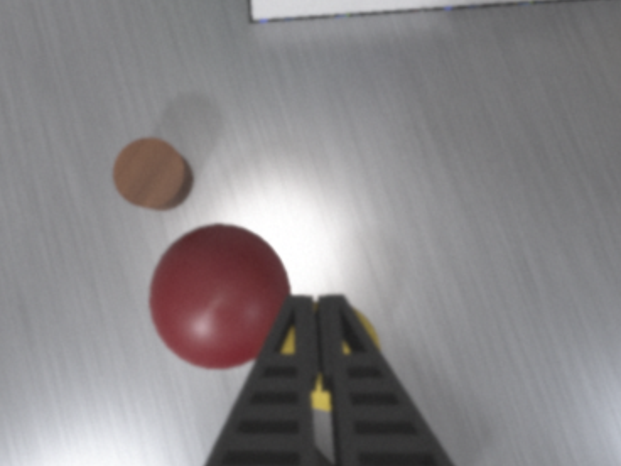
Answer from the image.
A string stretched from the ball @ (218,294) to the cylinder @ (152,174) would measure 6.3 cm.
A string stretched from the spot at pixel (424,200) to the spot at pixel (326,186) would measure 4.7 cm.
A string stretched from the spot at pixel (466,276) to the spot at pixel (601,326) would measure 6.7 cm.
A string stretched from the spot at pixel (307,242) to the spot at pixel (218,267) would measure 6.6 cm.
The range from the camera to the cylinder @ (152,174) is 17.9 cm.
